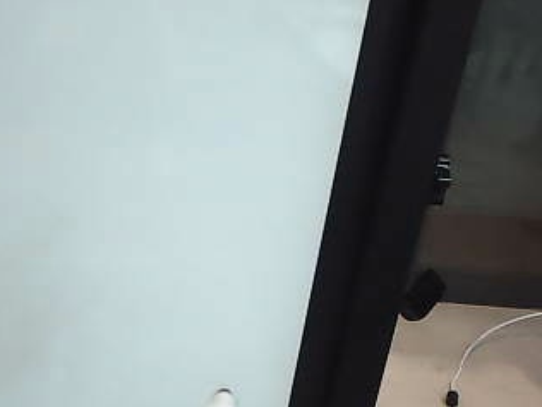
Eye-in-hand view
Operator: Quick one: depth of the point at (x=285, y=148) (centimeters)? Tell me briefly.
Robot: I'd estimate 31 cm.
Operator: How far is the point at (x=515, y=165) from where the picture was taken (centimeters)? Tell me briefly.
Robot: I'd estimate 208 cm.
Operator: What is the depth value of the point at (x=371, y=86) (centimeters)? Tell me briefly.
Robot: Looks like 30 cm.
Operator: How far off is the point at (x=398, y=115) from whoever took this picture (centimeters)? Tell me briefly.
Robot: The depth is 30 cm.
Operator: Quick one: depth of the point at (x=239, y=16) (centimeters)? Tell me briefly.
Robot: About 29 cm.
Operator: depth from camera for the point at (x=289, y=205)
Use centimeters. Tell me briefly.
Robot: It's roughly 32 cm from the lens.
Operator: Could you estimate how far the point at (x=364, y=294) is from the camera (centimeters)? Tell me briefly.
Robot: I'd estimate 32 cm.
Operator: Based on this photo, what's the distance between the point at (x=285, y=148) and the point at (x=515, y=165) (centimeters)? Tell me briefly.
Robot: Close to 188 cm.
